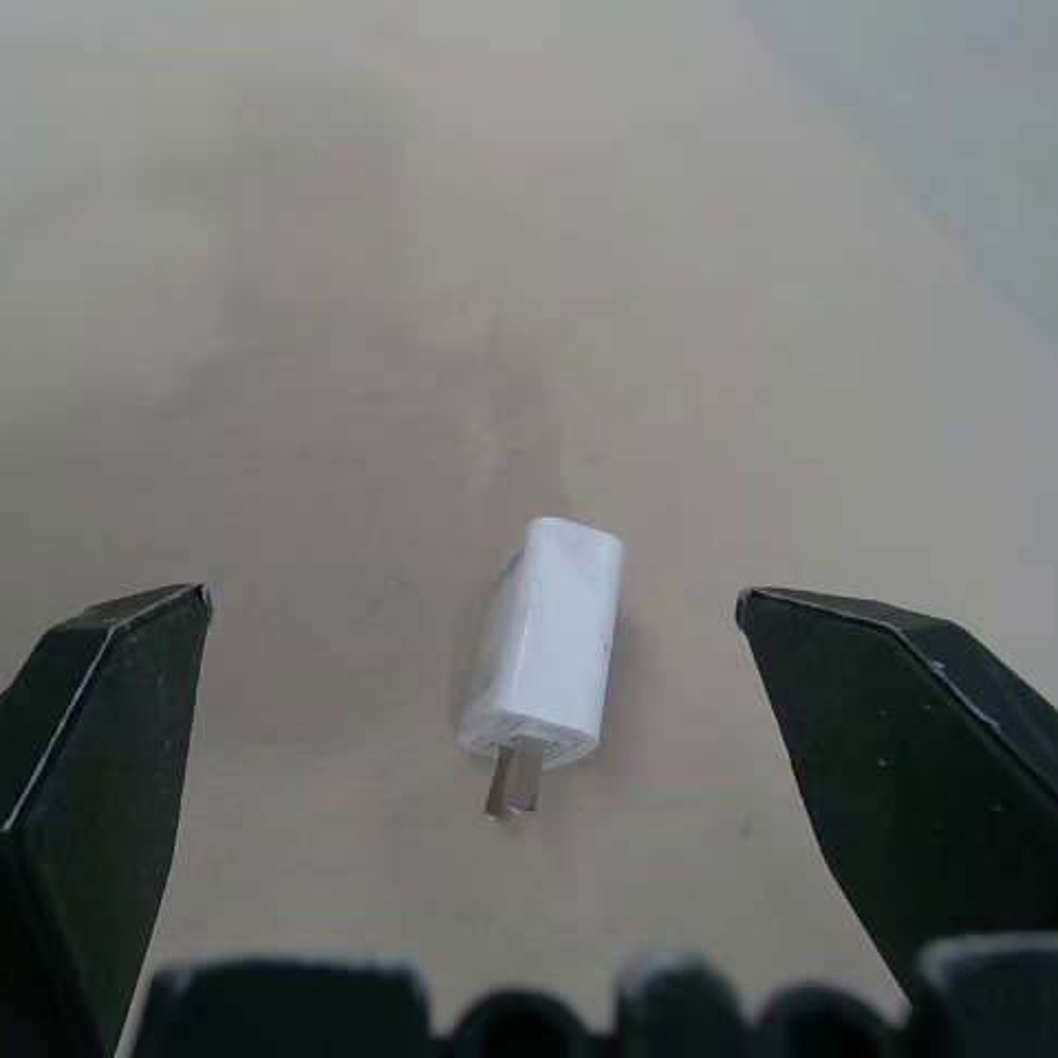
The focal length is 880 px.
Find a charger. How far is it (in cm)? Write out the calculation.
Position in the image: (543, 642)
Endpoints: (511, 809), (577, 525)
Size in pixels = √((577 - 511)² + (809 - 525)²) = 292 px
Physical size ≈ 5.7 cm
Depth = focal length × physical size / size in pixels = 880 × 5.7 / 292 = 17.2 cm
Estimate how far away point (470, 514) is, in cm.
20.5
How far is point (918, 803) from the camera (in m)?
0.071
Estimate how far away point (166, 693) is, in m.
0.088
